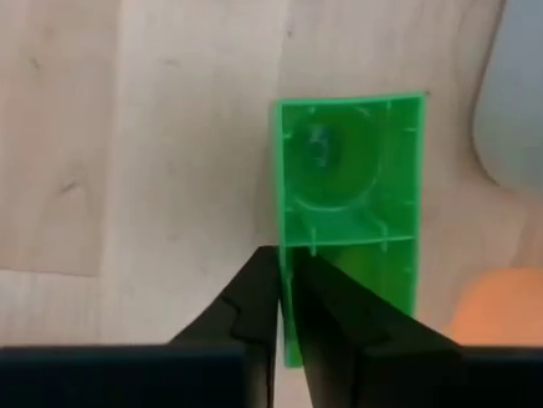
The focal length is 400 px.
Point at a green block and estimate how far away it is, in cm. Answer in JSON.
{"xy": [346, 139], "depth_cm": 10.2}
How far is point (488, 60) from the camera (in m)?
0.125
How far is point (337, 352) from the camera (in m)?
0.065
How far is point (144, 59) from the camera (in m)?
0.115
